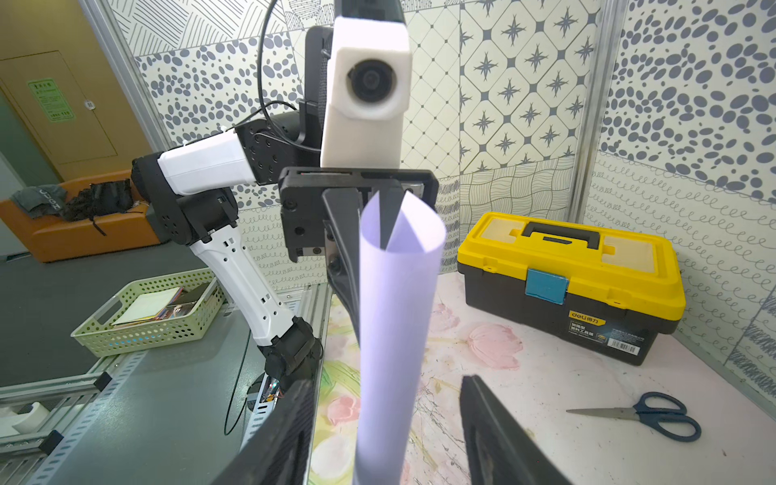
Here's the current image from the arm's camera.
Operator: I need the width of the yellow toolbox located at (588,283). Answer in a sentence.
Robot: The yellow toolbox located at (588,283) measures 0.217 meters across.
Operator: As seen in the photo, which lies farther from the camera: the yellow toolbox located at (588,283) or the green basket located at (106,340)? Answer in a sentence.
Robot: For the yellow toolbox located at (588,283) versus the green basket located at (106,340), the deeper object is the green basket.
Operator: How far is the scissors located at (642,413) from me, looking through this camera? Answer in a sentence.
Robot: The scissors located at (642,413) has a depth from the camera of 0.427 meters.
